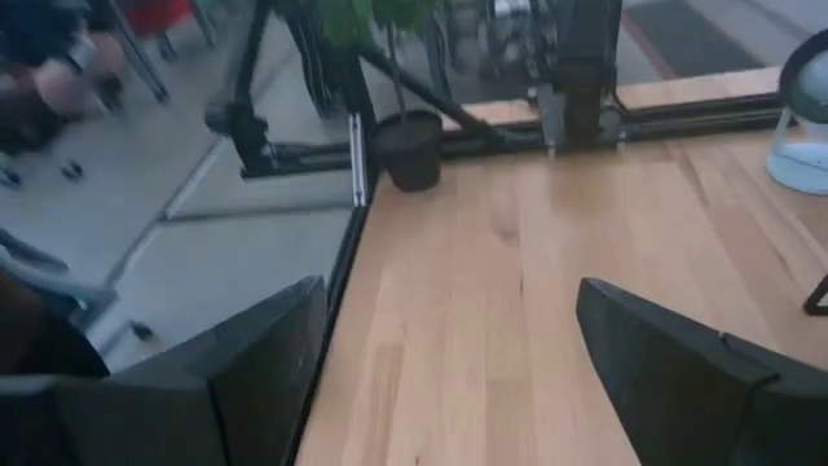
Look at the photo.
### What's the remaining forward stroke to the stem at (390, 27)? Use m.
around 0.431 meters

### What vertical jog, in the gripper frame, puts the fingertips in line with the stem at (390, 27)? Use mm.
up 105 millimeters

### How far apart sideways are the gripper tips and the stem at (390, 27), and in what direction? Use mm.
left 39 millimeters

